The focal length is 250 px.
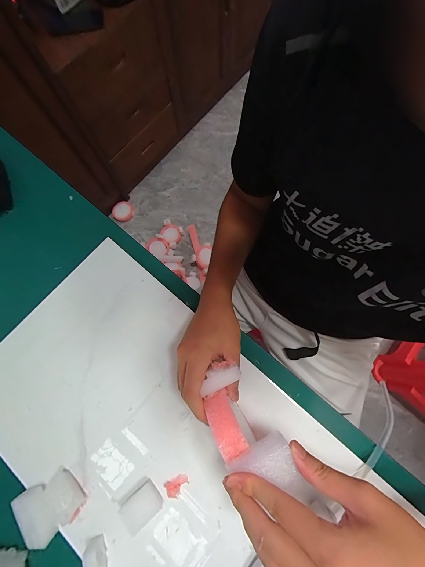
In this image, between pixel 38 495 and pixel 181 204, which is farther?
pixel 181 204

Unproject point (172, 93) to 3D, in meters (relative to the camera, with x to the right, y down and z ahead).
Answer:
(-0.162, -0.773, 1.015)

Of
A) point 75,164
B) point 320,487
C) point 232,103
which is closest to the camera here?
point 320,487

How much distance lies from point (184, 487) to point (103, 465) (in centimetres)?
10.6

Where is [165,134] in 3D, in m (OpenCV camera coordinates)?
(-0.232, -0.730, 1.227)

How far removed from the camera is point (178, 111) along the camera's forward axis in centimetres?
113.2

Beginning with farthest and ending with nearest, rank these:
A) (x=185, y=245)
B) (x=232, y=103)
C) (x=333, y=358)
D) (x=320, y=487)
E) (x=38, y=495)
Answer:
(x=232, y=103)
(x=185, y=245)
(x=333, y=358)
(x=38, y=495)
(x=320, y=487)

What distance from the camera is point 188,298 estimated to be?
0.37 meters

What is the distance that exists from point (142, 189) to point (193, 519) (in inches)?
52.50

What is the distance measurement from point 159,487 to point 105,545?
0.09 m

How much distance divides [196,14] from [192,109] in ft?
1.10

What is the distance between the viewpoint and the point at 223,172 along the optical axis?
1.28 metres

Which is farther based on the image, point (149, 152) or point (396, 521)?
point (149, 152)

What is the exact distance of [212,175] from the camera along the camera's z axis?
1294 mm

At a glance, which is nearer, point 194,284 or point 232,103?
point 194,284

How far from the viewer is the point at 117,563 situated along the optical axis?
0.29 m

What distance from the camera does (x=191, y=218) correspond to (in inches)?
48.82

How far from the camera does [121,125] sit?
981 mm

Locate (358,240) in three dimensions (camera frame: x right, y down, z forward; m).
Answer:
(0.136, -0.040, 0.232)

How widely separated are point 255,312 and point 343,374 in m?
0.20

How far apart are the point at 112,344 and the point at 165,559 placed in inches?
10.02

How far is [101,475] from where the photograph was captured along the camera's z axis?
31.2 centimetres

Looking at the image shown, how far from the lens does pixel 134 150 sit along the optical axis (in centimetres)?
114.5
